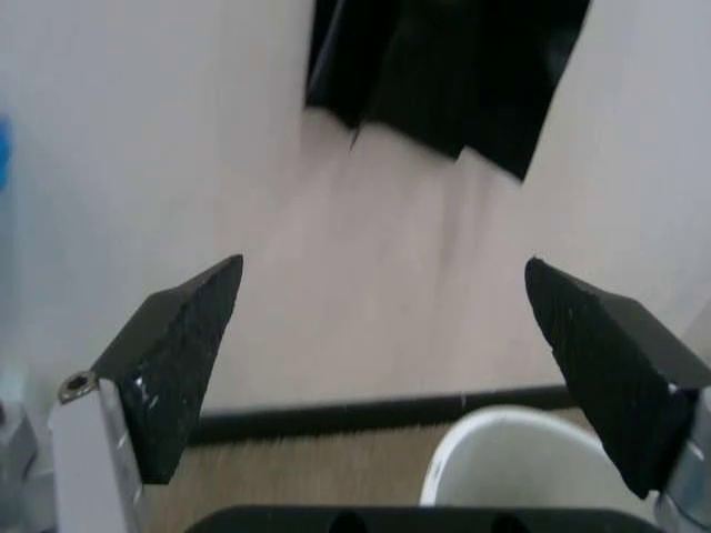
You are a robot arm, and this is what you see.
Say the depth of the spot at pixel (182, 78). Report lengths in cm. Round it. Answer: 36 cm
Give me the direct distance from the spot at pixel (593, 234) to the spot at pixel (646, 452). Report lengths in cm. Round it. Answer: 64 cm
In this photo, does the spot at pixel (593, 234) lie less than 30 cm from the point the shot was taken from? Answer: Nope
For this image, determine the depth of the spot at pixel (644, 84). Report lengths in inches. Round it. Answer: 20 in
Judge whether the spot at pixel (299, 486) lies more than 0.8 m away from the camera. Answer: Nope
